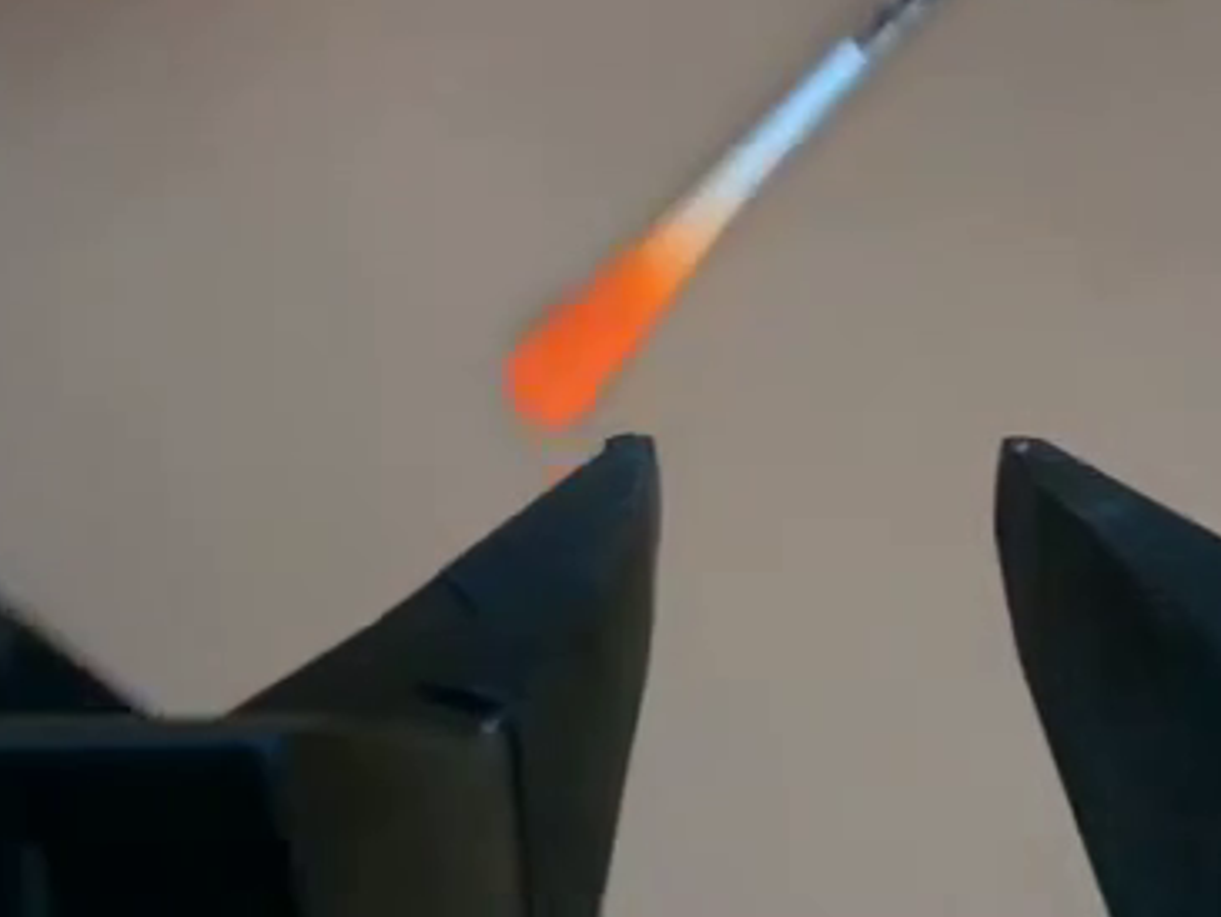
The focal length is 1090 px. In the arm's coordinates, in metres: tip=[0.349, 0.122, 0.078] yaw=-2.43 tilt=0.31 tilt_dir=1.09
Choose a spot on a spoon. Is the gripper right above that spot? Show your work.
Spoon: pixel (824, 102)
Where the gripper would land: (957, 214)
Gap right in the image ≈ -0.021 m
Gap up in the image ≈ 0.018 m
Image right, in the arm's axes = (cos(yaw), sin(yaw)) = (cos(-2.43), sin(-2.43)) = (-0.757, -0.653)
Image up, in the arm's axes = (-sin(yaw), cos(yaw)) = (0.653, -0.757)
Move = gap right × image right + gap up × image up = -0.021 × (-0.757, -0.653) + 0.018 × (0.653, -0.757) = (0.028, 0.000) m
Target = tip + move = (0.349, 0.122) + (0.028, 0.000) = (0.377, 0.122) m
Distance to move = √(0.028² + 0.000²) = 0.028 m
Lined up (within 0.02 m)? 0.028 ≥ 0.02, so no
